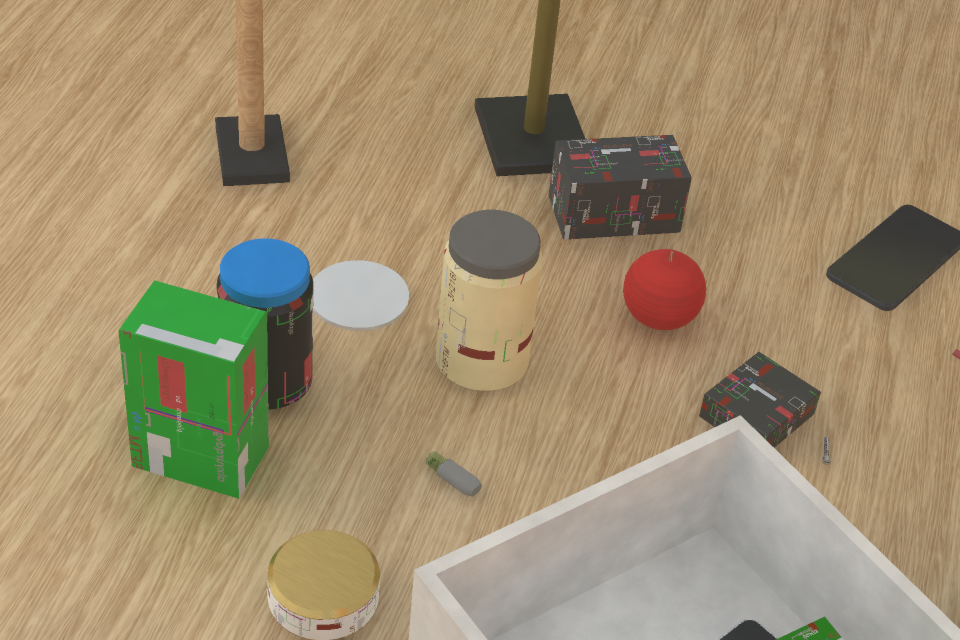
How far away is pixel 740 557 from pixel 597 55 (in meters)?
0.72

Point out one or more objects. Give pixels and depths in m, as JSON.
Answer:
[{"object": "can", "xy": [323, 585], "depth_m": 1.242}, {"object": "jar", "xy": [488, 299], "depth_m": 1.373}]

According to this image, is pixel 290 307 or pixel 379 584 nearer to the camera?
pixel 379 584

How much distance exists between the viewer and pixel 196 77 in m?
1.76

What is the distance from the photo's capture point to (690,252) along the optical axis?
5.298 feet

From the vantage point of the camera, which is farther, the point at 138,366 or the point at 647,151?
the point at 647,151

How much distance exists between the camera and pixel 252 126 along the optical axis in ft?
5.36

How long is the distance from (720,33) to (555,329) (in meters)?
0.56

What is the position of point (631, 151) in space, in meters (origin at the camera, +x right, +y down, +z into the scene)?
(0.147, -0.164, 1.610)

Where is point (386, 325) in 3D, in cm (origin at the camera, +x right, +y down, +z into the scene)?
(-8.5, 0.5, 150.5)

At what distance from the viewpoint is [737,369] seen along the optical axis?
1.46 metres

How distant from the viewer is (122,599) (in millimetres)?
1261

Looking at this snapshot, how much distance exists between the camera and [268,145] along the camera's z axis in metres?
1.66

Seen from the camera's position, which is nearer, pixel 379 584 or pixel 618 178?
pixel 379 584

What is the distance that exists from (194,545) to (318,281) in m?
0.32

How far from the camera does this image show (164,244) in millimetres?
1564

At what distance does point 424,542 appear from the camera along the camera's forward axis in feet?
4.34

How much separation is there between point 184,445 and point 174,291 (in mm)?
126
